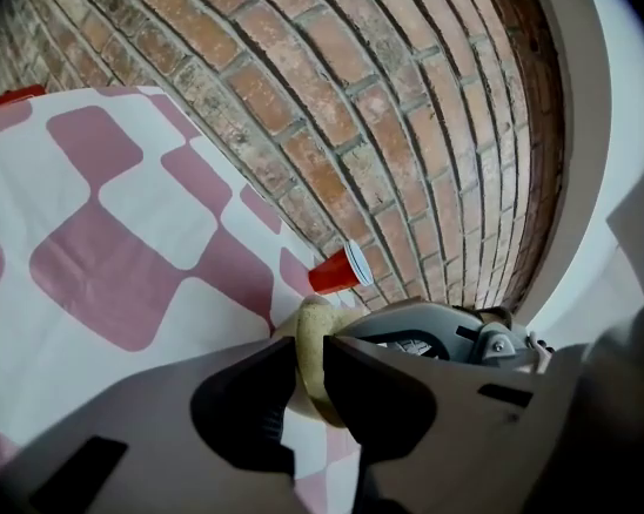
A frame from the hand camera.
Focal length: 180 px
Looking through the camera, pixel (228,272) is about 15.1 centimeters away.
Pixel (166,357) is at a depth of 7.6 centimeters.
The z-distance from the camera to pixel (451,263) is 42.8 centimeters.
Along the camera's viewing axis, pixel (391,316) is 12.9 centimeters out.
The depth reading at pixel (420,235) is 35.7 centimeters.
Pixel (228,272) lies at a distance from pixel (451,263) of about 51.9 centimeters.
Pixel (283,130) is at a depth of 21.5 centimeters.
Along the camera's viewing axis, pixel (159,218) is 10.6 centimeters out.
